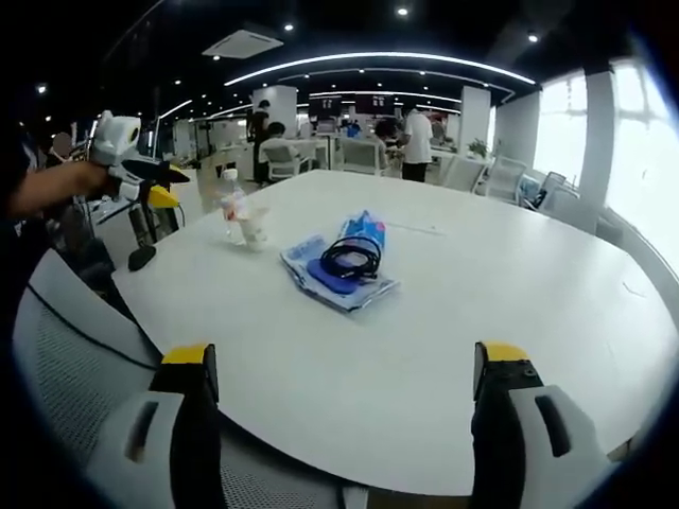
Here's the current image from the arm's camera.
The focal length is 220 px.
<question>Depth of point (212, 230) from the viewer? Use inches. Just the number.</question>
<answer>22.3</answer>
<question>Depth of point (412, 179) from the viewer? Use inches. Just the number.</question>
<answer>105.7</answer>
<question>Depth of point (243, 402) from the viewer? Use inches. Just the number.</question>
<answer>7.6</answer>
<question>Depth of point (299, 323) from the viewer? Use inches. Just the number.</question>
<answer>12.1</answer>
